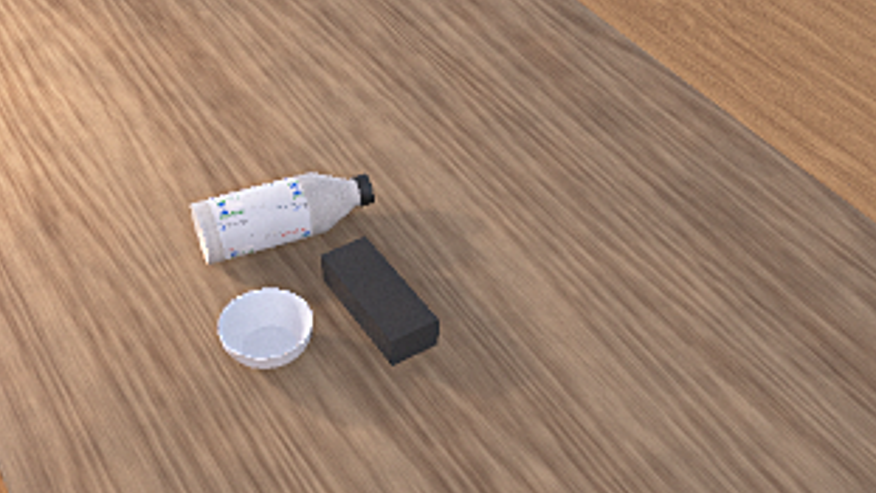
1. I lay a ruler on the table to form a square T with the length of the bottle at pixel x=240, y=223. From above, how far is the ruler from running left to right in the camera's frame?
67 degrees
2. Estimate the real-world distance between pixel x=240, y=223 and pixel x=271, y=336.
4.5 inches
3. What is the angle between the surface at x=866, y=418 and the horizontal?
0 degrees
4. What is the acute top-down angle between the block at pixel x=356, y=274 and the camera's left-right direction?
57 degrees
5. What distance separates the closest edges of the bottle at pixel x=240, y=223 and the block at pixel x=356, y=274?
1.5 inches
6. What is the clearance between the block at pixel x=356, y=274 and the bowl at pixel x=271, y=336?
1.6 inches
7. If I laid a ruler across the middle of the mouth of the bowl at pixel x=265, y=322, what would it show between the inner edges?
3.1 inches
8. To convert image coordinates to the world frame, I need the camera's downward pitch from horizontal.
43 degrees
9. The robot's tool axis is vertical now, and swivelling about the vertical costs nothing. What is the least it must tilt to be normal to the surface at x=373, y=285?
0 degrees
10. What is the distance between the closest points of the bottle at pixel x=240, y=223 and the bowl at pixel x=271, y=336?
2.6 inches
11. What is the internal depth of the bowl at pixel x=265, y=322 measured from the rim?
1.2 inches
